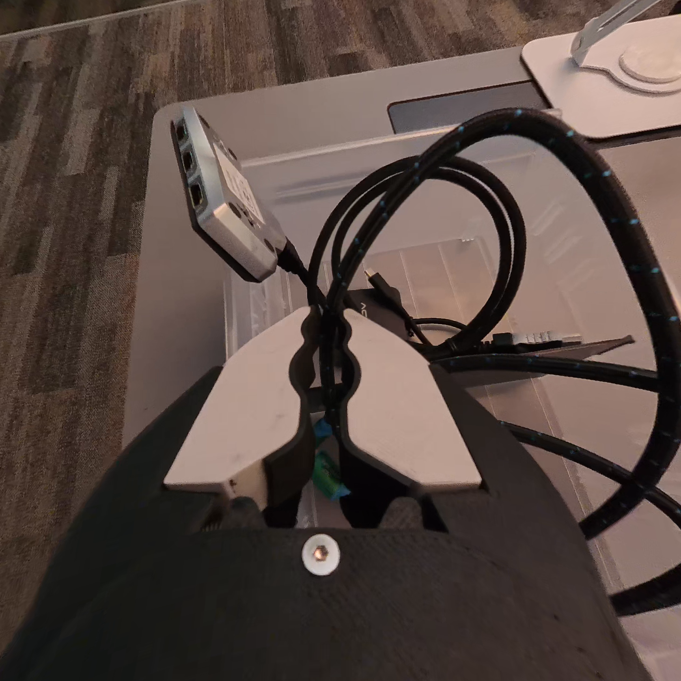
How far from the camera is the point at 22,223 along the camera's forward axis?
1285 mm

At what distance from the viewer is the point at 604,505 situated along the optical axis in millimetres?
127

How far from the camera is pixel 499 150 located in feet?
0.68

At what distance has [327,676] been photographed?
39mm

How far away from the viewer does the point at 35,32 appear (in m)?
1.82

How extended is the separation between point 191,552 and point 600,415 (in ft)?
0.91

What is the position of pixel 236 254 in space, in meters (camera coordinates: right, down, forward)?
(-0.043, -0.036, 0.128)

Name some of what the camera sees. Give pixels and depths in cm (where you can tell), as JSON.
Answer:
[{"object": "clear plastic bin", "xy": [362, 152]}, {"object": "small silver HDMI switch", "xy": [224, 196], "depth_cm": 12.1}, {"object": "thin black cable", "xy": [327, 361]}]

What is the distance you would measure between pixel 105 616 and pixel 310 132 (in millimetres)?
402

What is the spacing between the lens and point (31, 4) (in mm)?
1953

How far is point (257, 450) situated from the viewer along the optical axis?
0.07m

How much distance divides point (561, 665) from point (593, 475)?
9.10 inches

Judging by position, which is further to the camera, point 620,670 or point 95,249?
point 95,249

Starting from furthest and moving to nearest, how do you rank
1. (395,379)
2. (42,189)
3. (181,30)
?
1. (181,30)
2. (42,189)
3. (395,379)

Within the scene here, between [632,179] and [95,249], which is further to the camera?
[95,249]

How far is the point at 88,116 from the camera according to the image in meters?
1.51

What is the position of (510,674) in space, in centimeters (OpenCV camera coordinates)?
(2.1, 4.1, 4.1)

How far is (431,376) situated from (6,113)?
8.447ft
